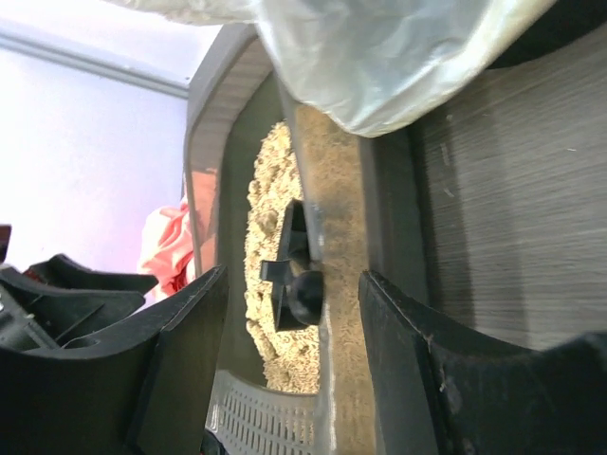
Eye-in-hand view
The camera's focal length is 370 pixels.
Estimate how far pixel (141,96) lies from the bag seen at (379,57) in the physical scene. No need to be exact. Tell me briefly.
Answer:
About 37 inches, straight-line.
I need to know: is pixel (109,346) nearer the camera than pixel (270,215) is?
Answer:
yes
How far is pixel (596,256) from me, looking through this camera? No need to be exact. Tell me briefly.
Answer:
It's 7 inches away.
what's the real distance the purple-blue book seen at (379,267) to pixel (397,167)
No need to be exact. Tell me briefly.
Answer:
I don't see the purple-blue book anywhere in the frame.
